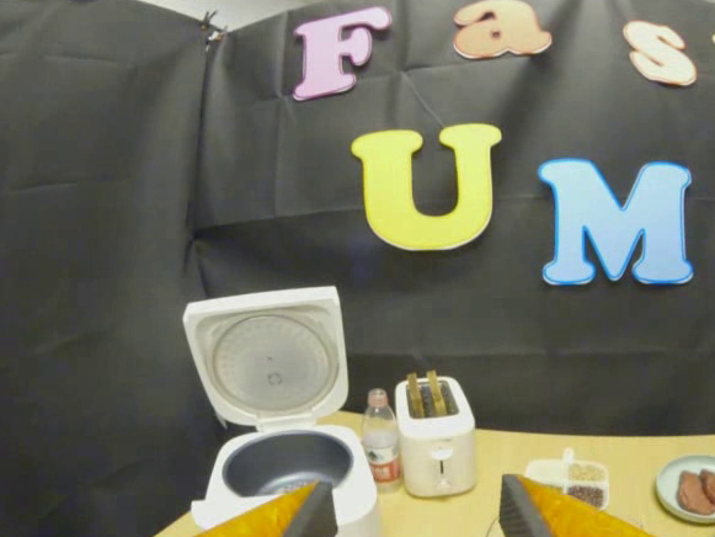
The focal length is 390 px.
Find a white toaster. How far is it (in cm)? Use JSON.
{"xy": [436, 430], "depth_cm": 63.1}
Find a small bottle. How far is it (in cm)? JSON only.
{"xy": [380, 437], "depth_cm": 66.2}
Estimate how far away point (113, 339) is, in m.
0.770
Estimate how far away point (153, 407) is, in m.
0.866
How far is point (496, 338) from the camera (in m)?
0.930
